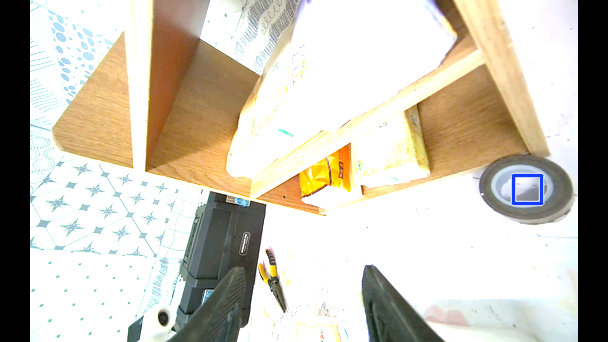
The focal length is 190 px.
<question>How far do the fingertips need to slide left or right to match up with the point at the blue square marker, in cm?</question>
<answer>22.1 centimetres right</answer>
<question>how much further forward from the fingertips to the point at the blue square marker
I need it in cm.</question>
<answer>9.9 centimetres</answer>
